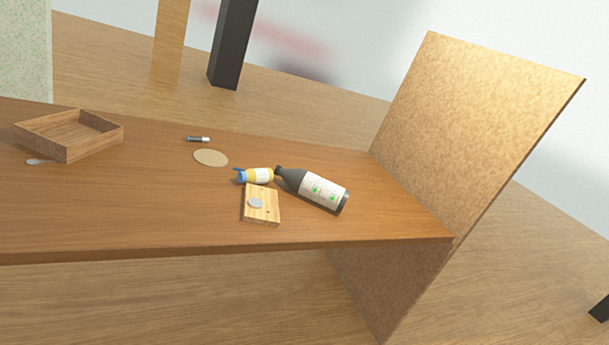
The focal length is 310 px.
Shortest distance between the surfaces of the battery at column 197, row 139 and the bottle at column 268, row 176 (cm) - 19.6 cm
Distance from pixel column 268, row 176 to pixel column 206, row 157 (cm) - 19.1 cm
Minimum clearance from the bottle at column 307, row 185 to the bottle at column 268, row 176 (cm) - 1.3 cm
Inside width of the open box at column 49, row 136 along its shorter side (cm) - 12.1 cm
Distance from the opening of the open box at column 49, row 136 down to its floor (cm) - 4.0 cm
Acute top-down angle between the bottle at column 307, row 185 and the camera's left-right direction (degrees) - 17 deg
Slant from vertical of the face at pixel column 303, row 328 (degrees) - 90 deg
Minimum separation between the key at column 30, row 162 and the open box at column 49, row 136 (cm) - 0.7 cm
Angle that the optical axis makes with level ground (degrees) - 26 deg
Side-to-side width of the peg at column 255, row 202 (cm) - 3.7 cm
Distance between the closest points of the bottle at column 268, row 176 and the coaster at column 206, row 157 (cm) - 7.0 cm
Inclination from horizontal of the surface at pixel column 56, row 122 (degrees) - 90 deg
